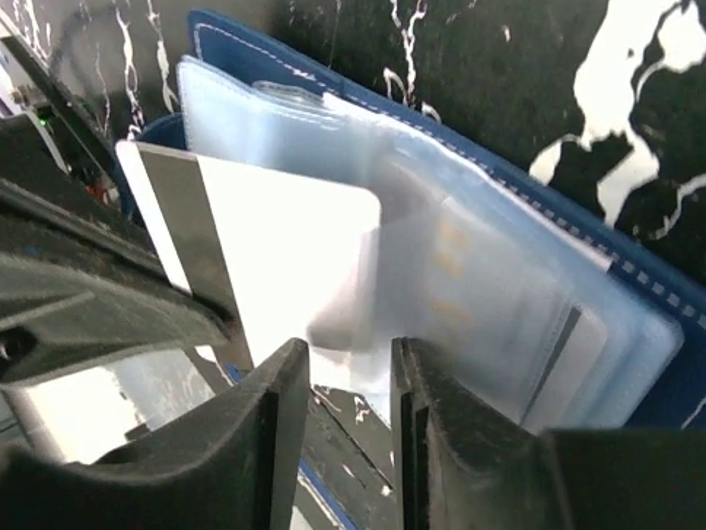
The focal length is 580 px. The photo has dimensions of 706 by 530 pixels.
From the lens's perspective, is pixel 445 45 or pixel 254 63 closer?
pixel 445 45

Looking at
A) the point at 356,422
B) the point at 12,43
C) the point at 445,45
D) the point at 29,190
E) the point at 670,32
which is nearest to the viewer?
the point at 670,32

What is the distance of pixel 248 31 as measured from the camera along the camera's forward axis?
0.151 m

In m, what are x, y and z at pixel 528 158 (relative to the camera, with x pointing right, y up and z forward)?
(0.034, 0.020, 0.109)

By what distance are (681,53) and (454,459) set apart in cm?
6.6

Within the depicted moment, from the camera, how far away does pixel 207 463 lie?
67 mm

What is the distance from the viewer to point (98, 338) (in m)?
0.169

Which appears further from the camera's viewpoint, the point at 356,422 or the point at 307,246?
the point at 356,422

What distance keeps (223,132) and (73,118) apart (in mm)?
270

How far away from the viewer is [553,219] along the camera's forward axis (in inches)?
4.07

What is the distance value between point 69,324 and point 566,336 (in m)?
0.136

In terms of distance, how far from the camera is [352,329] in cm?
14.2

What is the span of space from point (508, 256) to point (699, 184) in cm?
3.5

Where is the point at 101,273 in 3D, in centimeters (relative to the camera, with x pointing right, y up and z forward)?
(-6.3, -0.2, 14.7)

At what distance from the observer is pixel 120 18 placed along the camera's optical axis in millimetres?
240

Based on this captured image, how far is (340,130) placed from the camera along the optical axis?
0.423ft

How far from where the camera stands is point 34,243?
0.476 feet

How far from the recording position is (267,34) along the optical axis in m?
0.161

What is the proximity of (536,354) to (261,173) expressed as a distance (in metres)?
0.064

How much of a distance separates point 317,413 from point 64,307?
0.425ft

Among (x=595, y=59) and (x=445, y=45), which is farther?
(x=445, y=45)

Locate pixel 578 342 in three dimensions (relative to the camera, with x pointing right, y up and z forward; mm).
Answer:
(41, -14, 102)

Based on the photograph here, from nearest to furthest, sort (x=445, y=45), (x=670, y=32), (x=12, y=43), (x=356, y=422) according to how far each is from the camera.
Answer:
(x=670, y=32) → (x=445, y=45) → (x=356, y=422) → (x=12, y=43)
